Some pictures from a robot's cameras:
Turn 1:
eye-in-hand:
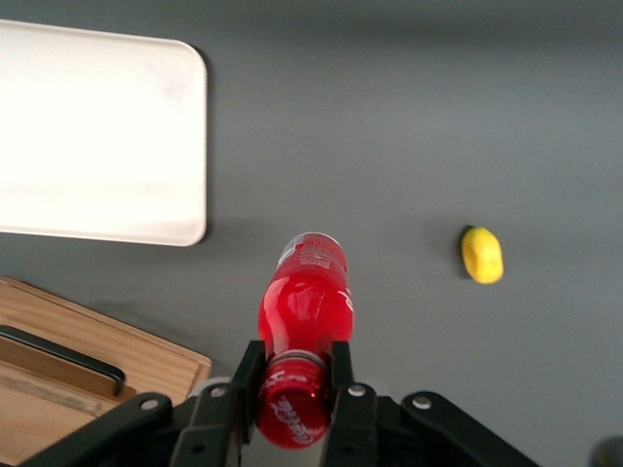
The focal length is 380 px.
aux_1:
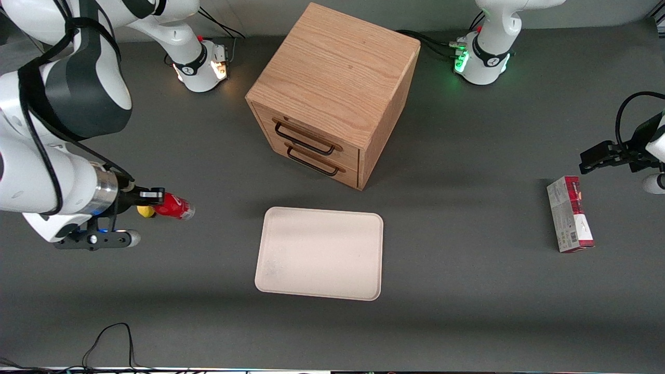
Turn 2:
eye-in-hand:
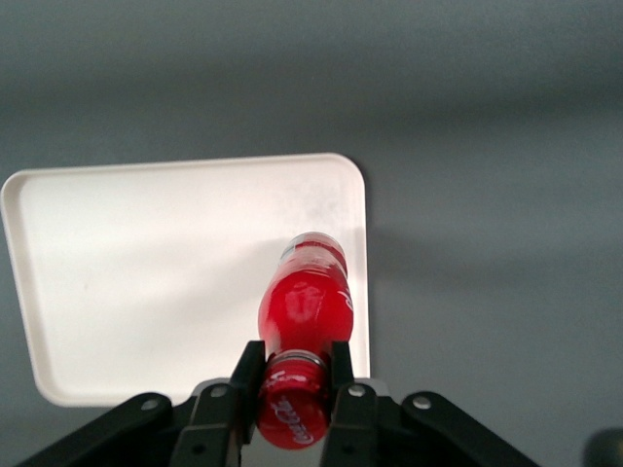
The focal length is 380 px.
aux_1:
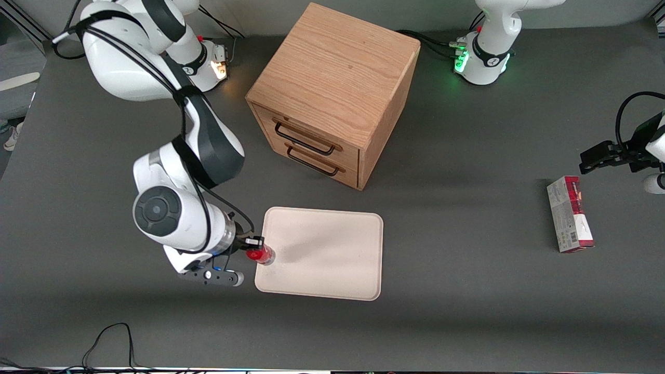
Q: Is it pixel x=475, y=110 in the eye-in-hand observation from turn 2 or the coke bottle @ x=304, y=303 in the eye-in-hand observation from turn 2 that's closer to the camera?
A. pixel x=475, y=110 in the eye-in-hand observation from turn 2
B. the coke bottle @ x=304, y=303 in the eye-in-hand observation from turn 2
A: B. the coke bottle @ x=304, y=303 in the eye-in-hand observation from turn 2
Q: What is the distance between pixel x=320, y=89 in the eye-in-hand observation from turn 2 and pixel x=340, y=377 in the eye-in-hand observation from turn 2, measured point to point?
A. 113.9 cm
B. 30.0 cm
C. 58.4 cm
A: B. 30.0 cm
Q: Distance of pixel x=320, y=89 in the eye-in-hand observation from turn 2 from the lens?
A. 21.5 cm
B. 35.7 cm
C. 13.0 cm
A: B. 35.7 cm
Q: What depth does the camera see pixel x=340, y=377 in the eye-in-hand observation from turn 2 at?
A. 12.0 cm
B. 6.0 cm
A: A. 12.0 cm
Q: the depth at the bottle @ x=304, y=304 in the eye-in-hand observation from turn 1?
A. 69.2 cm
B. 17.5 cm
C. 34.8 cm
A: B. 17.5 cm
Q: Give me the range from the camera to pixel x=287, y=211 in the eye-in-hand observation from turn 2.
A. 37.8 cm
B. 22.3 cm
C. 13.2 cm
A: A. 37.8 cm
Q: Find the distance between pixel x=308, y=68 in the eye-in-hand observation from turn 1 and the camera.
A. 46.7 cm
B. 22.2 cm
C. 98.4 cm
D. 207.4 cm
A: A. 46.7 cm
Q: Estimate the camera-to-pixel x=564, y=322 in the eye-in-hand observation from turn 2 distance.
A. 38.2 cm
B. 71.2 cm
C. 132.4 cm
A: A. 38.2 cm
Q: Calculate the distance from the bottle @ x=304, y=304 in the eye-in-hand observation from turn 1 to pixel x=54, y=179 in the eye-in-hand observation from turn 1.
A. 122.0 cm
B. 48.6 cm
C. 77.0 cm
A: B. 48.6 cm
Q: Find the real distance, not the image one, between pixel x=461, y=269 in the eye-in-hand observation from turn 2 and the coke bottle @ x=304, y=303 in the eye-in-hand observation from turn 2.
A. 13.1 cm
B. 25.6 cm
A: B. 25.6 cm
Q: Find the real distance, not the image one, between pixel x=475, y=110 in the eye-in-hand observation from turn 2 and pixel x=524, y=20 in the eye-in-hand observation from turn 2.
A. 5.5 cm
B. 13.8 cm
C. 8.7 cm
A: C. 8.7 cm
